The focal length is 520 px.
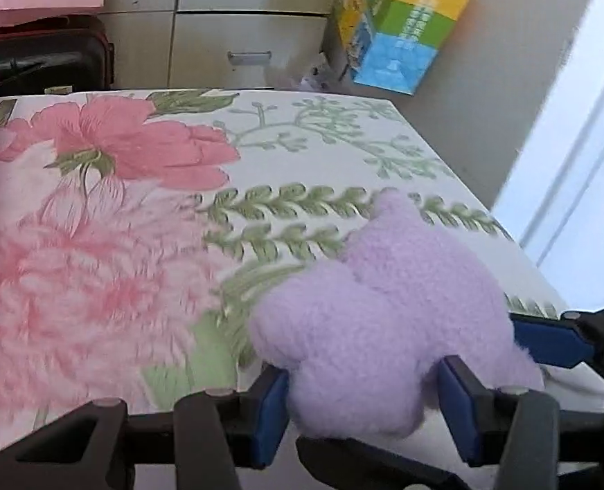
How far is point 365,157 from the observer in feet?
1.237

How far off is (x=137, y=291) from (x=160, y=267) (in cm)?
1.9

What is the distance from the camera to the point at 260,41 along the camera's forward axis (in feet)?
3.540

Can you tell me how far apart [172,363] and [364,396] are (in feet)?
0.363

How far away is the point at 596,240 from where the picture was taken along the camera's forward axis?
2.531 feet

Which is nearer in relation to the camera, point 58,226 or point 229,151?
point 58,226

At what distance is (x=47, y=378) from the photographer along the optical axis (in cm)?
19.7

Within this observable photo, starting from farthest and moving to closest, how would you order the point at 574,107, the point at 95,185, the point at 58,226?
the point at 574,107, the point at 95,185, the point at 58,226

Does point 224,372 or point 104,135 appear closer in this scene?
point 224,372

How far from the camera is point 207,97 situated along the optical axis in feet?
1.308

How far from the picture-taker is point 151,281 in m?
0.251

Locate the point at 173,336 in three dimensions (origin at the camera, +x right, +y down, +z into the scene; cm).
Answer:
(-5.9, 4.1, 22.9)

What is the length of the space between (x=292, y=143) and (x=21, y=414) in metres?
0.259

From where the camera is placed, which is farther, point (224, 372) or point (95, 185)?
point (95, 185)

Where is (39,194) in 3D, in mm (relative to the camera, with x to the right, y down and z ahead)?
(-157, -30, 279)

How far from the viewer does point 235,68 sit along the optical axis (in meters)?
1.103

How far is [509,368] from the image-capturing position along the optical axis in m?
0.161

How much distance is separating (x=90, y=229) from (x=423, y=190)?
0.225 metres

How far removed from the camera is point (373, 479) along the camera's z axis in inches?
5.11

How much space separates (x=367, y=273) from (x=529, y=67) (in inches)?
21.09

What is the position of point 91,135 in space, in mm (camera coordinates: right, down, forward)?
(-147, -75, 332)

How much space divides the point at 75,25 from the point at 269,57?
0.461 m

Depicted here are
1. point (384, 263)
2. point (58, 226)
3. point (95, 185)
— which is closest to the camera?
point (384, 263)
